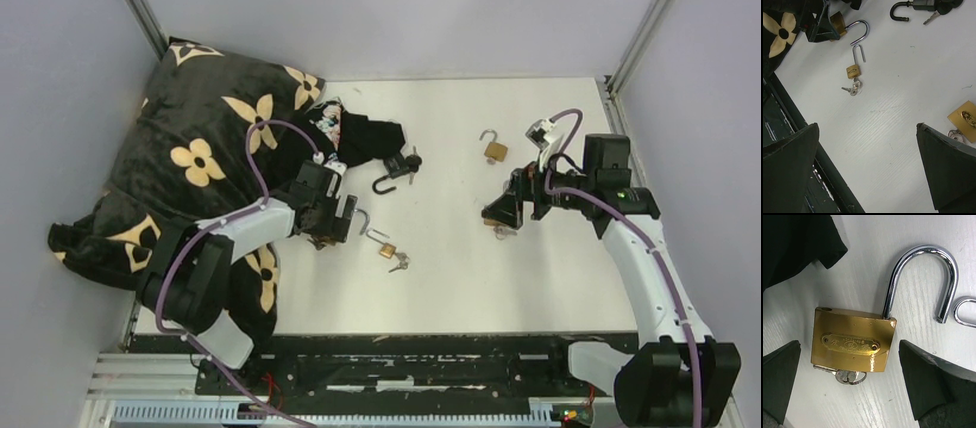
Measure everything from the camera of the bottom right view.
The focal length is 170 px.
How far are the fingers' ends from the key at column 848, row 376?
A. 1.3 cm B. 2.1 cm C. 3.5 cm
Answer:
C. 3.5 cm
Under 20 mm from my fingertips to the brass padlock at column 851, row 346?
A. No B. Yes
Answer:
B. Yes
